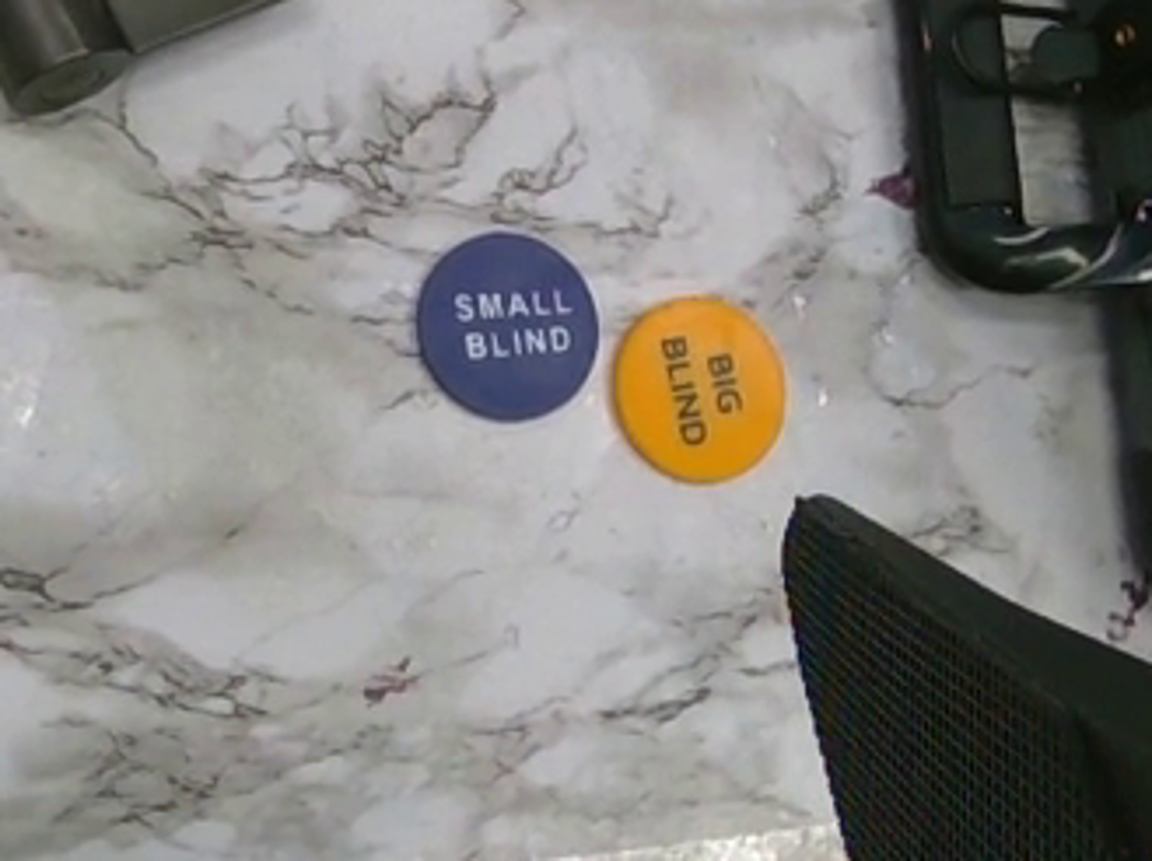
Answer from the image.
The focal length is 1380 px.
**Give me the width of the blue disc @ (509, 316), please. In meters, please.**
approx. 0.048 m

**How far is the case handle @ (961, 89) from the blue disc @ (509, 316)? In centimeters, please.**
approx. 14.6 cm

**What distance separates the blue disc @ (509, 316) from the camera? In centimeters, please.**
approx. 34.6 cm

